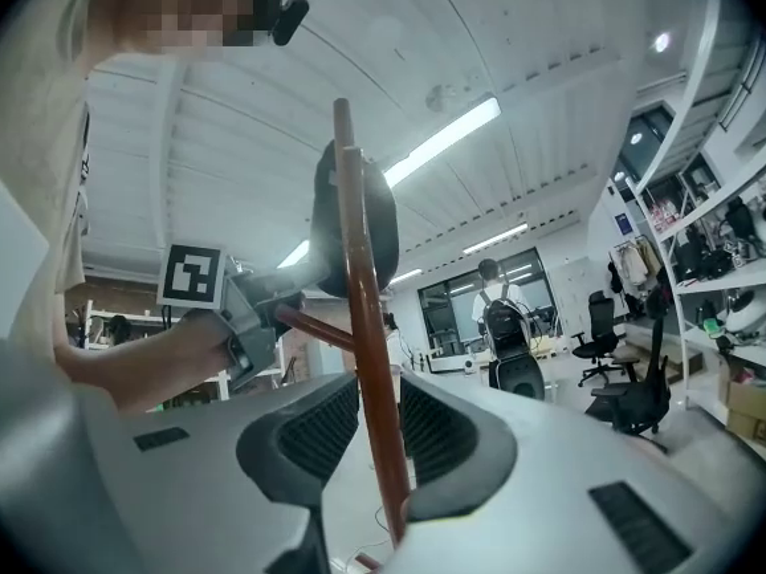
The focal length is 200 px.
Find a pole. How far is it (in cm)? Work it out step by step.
Position in the image: (363, 330)
Edges: (351, 325), (382, 320)
Apparent size = √((382 − 351)² + (325 − 320)²) = 31 px
Actual size ≈ 3.1 cm
Depth = focal length × actual size ÷ apparent size = 200 × 3.1 ÷ 31 = 20.0 cm
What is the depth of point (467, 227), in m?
3.289
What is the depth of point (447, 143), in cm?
126.3
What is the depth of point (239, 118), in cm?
108.6
